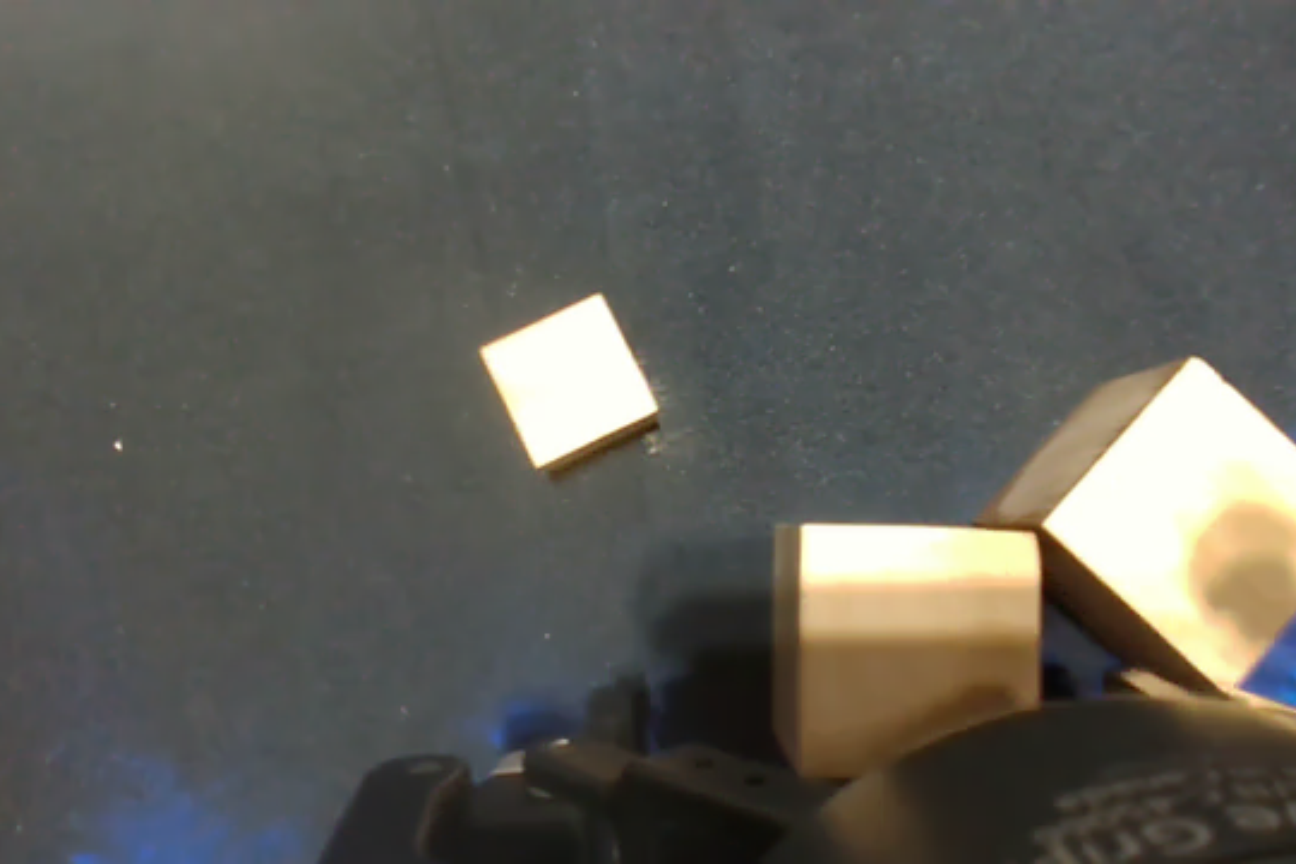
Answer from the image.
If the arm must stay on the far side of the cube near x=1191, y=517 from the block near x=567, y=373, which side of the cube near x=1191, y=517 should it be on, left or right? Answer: Right
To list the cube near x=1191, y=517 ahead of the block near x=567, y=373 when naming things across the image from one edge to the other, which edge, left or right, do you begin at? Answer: Right
